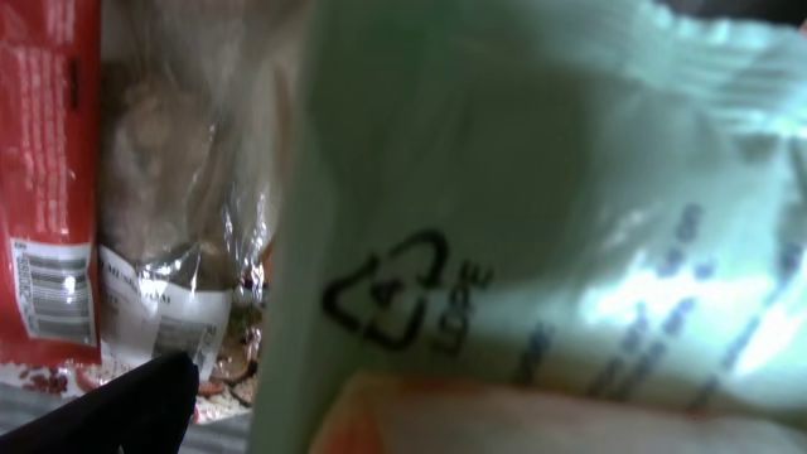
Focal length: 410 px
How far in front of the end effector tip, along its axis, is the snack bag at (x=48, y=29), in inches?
0.7 in ahead.
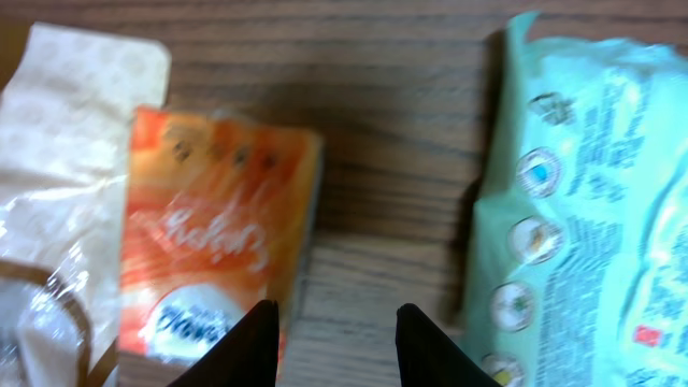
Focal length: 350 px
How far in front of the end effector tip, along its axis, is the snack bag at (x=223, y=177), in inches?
0.5 in ahead.
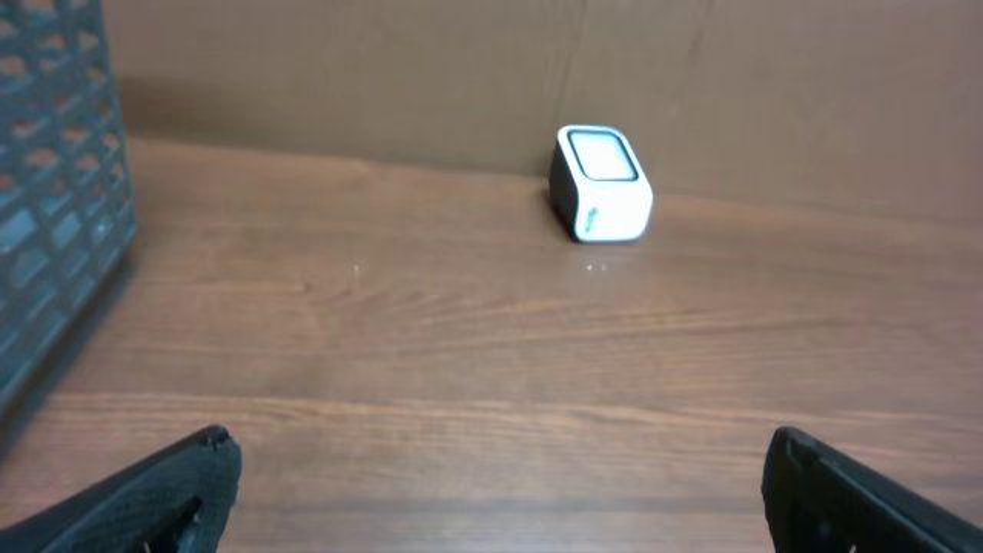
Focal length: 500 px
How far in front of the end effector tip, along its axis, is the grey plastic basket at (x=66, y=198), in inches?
8.3 in ahead.
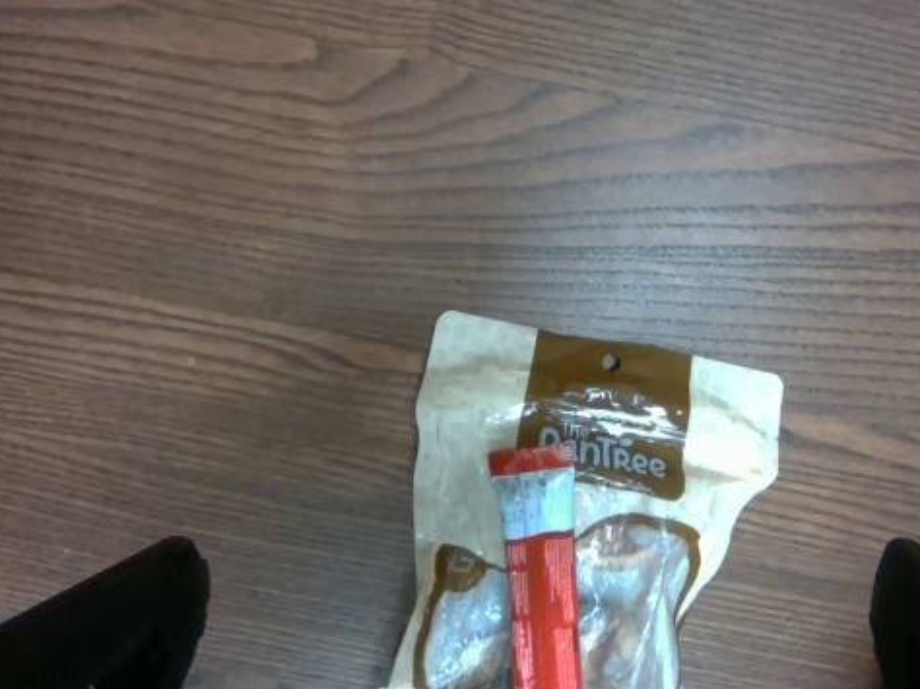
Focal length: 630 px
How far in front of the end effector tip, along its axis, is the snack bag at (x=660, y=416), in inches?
6.1 in ahead.
